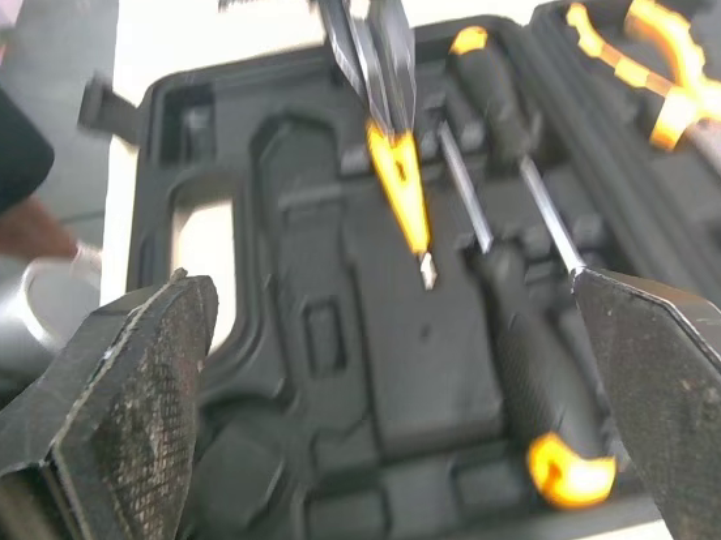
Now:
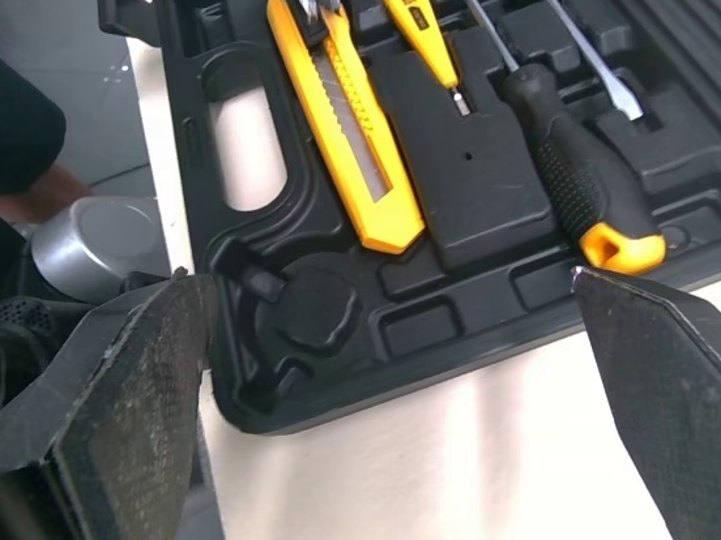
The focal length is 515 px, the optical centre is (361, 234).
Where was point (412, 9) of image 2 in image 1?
[395, 163]
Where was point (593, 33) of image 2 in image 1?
[566, 221]
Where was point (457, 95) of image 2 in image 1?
[424, 265]
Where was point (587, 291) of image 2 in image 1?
on the gripper
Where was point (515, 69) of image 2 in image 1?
[486, 249]
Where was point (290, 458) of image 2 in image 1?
out of view
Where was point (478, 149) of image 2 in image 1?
[437, 327]
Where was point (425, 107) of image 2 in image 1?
[390, 269]
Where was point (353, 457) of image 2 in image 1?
out of view
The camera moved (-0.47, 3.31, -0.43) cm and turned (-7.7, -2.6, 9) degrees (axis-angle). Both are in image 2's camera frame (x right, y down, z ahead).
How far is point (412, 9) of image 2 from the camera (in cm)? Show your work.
In image 1: (395, 163)
Lens distortion: small
Without the rotation = (395, 163) rotated by (7.7, 2.6, -9) degrees = (402, 84)
Parallax in y = 84 - 9 = 75 px
Pixels from centre = 84 - 234 = -150 px
Depth = (focal length * move down - pixels from centre * move ahead) / parallax = (515 * 3.31 - (-150) * (-0.43)) / 75 = (1704.65 - 64.5) / 75 = 1640.15 / 75 = 21.9 cm
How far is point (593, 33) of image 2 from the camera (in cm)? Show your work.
In image 1: (566, 221)
Lens distortion: small
Without the rotation = (566, 221) rotated by (7.7, 2.6, -9) degrees = (587, 115)
Parallax in y = 115 - 33 = 82 px
Pixels from centre = 115 - 234 = -119 px
Depth = (focal length * move down - pixels from centre * move ahead) / parallax = (515 * 3.31 - (-119) * (-0.43)) / 82 = (1704.65 - 51.17) / 82 = 1653.48 / 82 = 20.2 cm
